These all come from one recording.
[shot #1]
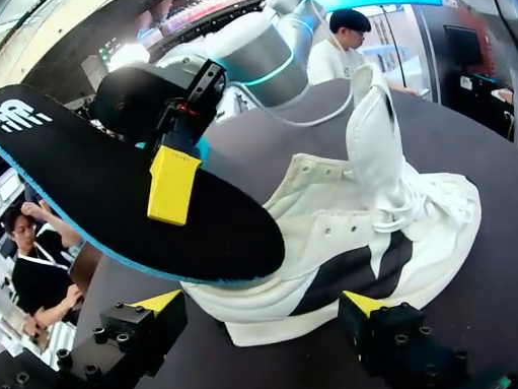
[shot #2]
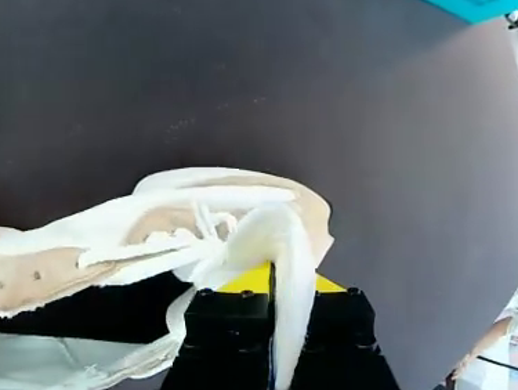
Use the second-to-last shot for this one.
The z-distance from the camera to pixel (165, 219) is 99 mm.
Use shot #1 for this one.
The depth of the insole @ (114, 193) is 89 mm.
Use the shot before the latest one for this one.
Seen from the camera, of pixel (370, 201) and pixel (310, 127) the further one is pixel (310, 127).
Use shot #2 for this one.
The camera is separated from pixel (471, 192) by 349 mm.
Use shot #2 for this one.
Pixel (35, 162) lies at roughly 152 mm from the camera.
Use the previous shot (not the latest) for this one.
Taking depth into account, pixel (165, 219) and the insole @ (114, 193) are 30 mm apart.
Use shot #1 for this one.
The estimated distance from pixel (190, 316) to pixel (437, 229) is 270 mm.
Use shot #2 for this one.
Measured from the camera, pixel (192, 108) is 192 mm away.
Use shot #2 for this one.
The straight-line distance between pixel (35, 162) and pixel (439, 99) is 422 mm.
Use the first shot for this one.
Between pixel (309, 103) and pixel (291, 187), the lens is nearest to pixel (291, 187).
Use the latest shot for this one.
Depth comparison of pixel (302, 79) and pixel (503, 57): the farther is pixel (503, 57).
